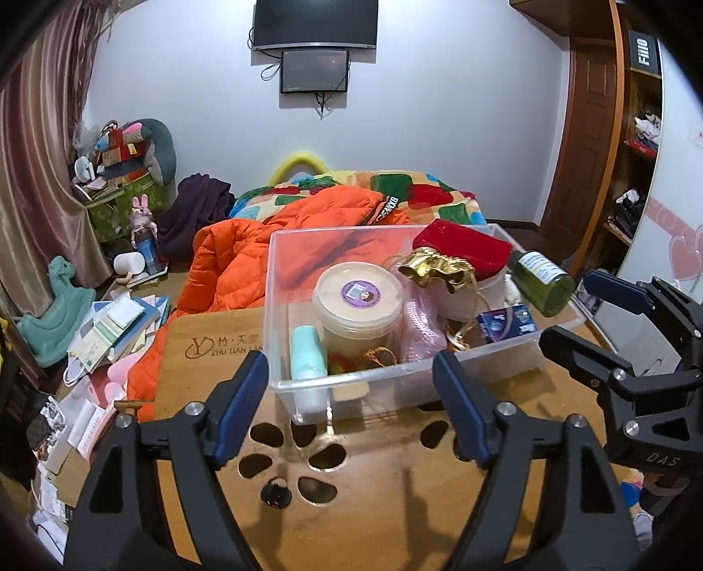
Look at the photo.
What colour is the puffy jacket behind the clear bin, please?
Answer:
The puffy jacket is bright orange.
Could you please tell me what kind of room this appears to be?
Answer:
It appears to be a cluttered bedroom, with a colourful patterned blanket on what looks like a bed.
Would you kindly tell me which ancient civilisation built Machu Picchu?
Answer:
Machu Picchu was built by the Inca civilisation in the fifteenth century.
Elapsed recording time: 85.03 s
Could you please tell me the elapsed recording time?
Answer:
The elapsed recording time is 85.03 seconds.
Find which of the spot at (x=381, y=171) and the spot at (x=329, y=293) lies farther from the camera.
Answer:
the spot at (x=381, y=171)
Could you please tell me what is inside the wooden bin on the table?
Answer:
The bin is actually clear plastic rather than wooden, and it holds a lidded tub, a green bottle and various other items.
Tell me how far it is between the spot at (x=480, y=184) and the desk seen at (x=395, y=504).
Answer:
87.9 inches
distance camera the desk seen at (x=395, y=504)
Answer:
5.3 inches
